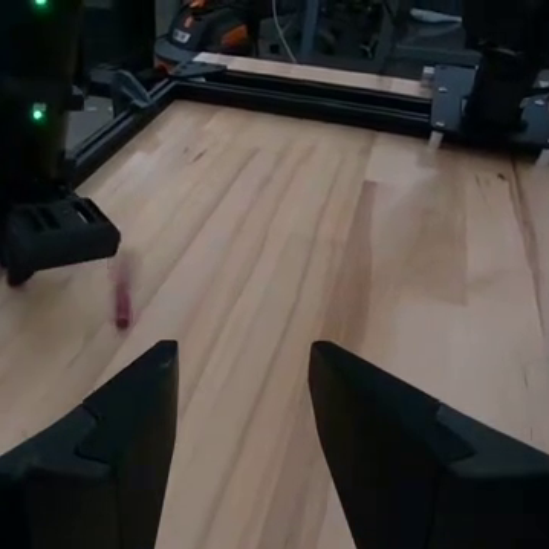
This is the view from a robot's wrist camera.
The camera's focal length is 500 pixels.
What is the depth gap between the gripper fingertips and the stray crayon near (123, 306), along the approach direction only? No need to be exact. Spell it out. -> Twenty-two centimetres.
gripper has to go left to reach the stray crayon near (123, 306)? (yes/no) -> Yes.
